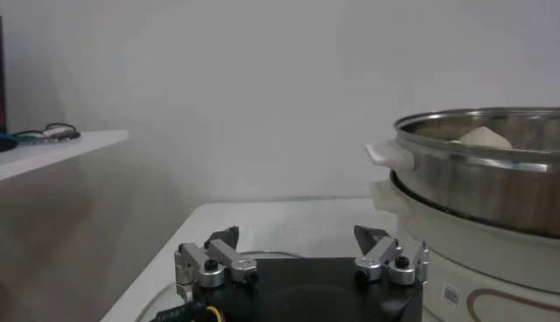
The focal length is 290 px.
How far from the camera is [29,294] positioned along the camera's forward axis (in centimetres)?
87.0

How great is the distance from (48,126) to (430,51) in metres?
0.828

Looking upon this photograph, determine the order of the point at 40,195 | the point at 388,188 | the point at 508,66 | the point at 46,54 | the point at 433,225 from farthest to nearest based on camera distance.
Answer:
the point at 40,195 → the point at 46,54 → the point at 508,66 → the point at 388,188 → the point at 433,225

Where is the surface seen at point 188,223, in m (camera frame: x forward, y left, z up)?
(0.640, 0.210, -0.133)

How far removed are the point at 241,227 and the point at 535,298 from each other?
0.469m

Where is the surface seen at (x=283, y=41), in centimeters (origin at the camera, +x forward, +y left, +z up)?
(61.4, -0.3, 26.1)

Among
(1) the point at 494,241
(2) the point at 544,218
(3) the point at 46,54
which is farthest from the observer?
(3) the point at 46,54

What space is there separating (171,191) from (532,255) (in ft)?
2.310

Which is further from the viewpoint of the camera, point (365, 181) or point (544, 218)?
point (365, 181)

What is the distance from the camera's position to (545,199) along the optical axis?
22.9cm

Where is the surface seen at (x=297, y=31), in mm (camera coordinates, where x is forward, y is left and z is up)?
(606, -30, 280)

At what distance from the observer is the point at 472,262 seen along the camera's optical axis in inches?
11.18

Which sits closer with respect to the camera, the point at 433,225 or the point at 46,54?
the point at 433,225

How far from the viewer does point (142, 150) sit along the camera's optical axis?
710mm

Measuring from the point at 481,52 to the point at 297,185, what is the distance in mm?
488

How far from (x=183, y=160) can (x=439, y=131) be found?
56.0 cm

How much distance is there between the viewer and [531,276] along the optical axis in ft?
0.828

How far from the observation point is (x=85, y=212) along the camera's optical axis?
0.772 metres

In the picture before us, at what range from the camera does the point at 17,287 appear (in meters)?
0.864

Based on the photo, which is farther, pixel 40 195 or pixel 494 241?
pixel 40 195

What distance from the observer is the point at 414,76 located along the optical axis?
617 millimetres

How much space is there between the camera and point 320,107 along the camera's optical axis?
2.136 ft
